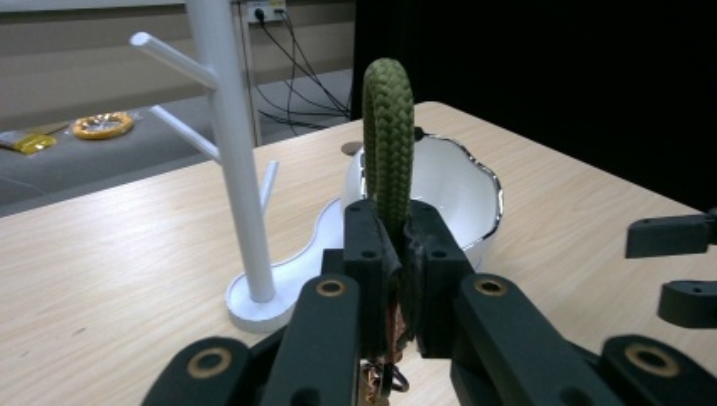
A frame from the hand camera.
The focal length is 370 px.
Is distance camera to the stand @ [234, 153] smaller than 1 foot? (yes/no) Yes.
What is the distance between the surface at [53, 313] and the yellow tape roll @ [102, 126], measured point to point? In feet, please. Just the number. 7.2
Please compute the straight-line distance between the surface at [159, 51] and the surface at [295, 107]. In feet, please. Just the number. 6.9
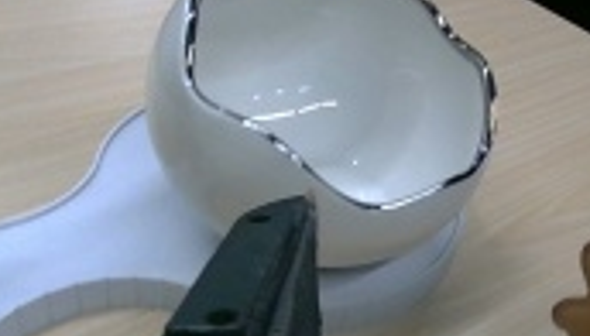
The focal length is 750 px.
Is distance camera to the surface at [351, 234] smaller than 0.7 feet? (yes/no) No.
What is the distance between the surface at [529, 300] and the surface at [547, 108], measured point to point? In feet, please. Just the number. 0.6
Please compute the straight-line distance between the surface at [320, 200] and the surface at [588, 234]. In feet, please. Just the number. 0.6
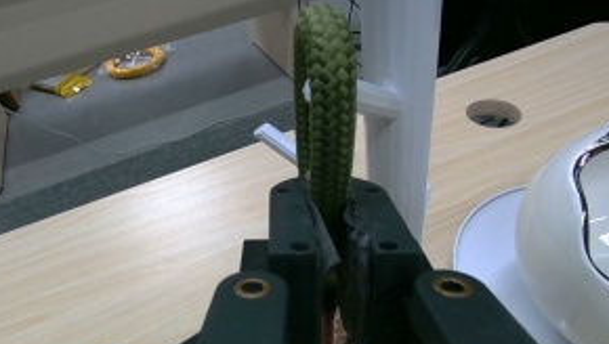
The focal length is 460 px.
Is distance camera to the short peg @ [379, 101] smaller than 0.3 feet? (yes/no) No.
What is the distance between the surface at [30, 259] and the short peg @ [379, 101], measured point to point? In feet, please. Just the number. 1.1
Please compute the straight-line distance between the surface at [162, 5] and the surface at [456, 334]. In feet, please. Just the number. 5.5
